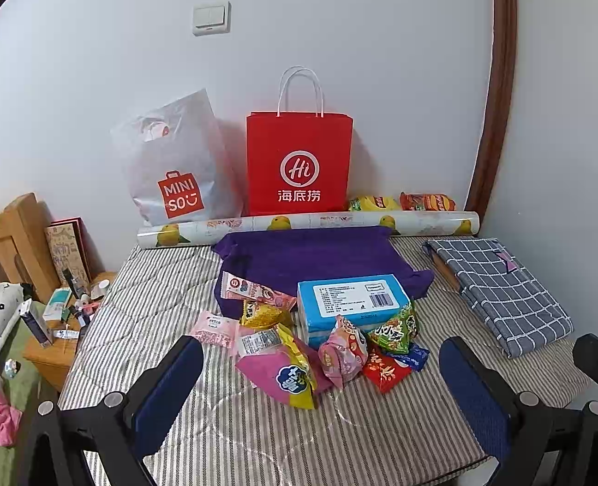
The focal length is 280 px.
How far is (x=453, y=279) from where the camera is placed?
0.50m

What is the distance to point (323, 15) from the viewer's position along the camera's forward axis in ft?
1.70

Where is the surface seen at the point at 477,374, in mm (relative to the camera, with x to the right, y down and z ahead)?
(57, 42, 71)

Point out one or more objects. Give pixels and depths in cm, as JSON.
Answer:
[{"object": "purple cloth", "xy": [307, 255], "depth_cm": 58.7}, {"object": "blue tissue box", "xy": [352, 301], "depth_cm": 38.4}, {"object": "white miniso bag", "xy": [174, 167], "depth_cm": 53.9}, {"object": "pink-and-yellow packet", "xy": [285, 371], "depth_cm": 27.0}, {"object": "red paper bag", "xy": [299, 163], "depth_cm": 60.3}]

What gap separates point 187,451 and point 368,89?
79.5 centimetres

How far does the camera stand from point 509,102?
1.945ft

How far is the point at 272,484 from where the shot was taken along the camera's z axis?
213mm

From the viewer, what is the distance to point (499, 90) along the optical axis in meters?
0.59

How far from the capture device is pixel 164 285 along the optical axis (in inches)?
19.44

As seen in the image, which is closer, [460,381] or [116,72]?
[460,381]

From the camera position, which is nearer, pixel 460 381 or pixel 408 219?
pixel 460 381

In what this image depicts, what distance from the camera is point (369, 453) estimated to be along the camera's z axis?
0.795 feet

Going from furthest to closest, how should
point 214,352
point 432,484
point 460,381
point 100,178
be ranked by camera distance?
point 100,178 > point 214,352 > point 432,484 > point 460,381

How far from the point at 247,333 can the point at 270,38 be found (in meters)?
0.63

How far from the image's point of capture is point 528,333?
0.35 metres

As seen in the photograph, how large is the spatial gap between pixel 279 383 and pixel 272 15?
2.379 ft

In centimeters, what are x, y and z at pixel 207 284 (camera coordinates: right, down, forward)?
(-17.0, 7.5, 50.4)

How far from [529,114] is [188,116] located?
0.85 meters
